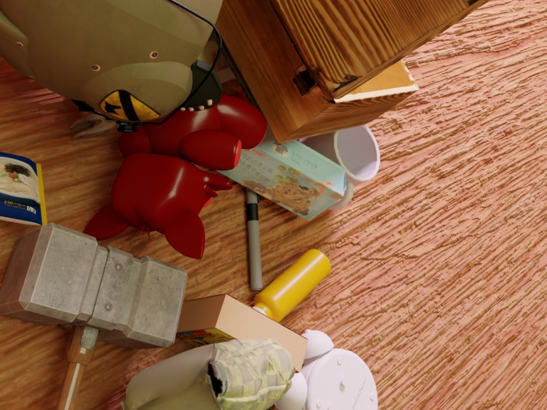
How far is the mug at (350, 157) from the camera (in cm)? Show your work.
Opposite edges: (311, 136), (342, 207)
Physical size parallel to the image plane ≈ 11.0 cm
Size in pixels = √((342 − 311)² + (207 − 136)²) = 77 px
Focal length ≈ 650 px
Depth = focal length × physical size ÷ size in pixels = 650 × 11.0 ÷ 77 = 92.9 cm
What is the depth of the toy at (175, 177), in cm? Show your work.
Opposite edges: (249, 102), (172, 247)
Physical size parallel to the image plane ≈ 18.1 cm
Size in pixels = √((249 − 172)² + (247 − 102)²) = 164 px
Depth = focal length × physical size ÷ size in pixels = 650 × 18.1 ÷ 164 = 71.7 cm
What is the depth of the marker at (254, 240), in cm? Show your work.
Opposite edges: (251, 190), (256, 292)
Physical size parallel to the image plane ≈ 13.2 cm
Size in pixels = √((256 − 251)² + (292 − 190)²) = 102 px
Depth = focal length × physical size ÷ size in pixels = 650 × 13.2 ÷ 102 = 84.1 cm
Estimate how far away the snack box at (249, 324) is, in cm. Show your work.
Opposite edges: (180, 313), (306, 343)
Physical size parallel to the image plane ≈ 15.0 cm
Size in pixels = √((306 − 180)² + (343 − 313)²) = 130 px
Depth = focal length × physical size ÷ size in pixels = 650 × 15.0 ÷ 130 = 75.0 cm
